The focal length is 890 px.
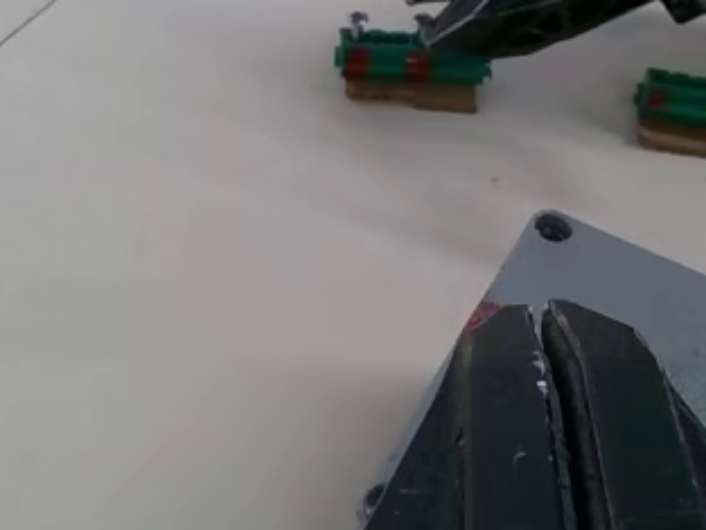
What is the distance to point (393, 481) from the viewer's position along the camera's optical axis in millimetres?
68

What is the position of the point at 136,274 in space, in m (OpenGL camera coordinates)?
(-0.053, -0.002, -0.223)

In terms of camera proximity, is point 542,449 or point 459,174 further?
point 459,174

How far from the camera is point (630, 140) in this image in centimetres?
26.1

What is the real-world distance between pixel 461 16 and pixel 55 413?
14.6 centimetres

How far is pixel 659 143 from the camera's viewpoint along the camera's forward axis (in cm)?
25.6

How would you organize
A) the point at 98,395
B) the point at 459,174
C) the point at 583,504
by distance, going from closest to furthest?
1. the point at 583,504
2. the point at 98,395
3. the point at 459,174

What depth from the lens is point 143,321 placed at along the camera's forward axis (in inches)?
8.43

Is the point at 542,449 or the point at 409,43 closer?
the point at 542,449

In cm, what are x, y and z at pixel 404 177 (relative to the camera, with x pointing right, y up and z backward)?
(1.5, 2.5, -24.9)

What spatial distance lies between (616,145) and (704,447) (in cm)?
20.6

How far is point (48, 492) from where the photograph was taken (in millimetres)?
186

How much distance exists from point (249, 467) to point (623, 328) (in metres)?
0.126

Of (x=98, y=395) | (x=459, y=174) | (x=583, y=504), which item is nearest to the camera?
(x=583, y=504)

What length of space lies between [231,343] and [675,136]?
0.145 metres

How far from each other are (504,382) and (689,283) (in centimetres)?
9.7

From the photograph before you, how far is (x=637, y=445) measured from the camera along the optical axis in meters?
0.065

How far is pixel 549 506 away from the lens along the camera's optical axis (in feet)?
0.203

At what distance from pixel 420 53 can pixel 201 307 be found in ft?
0.329

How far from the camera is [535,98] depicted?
0.890ft

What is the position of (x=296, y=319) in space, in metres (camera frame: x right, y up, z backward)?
(-0.013, -0.013, -0.216)

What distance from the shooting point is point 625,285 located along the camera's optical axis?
0.156 m

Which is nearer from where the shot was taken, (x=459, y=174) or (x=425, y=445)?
(x=425, y=445)
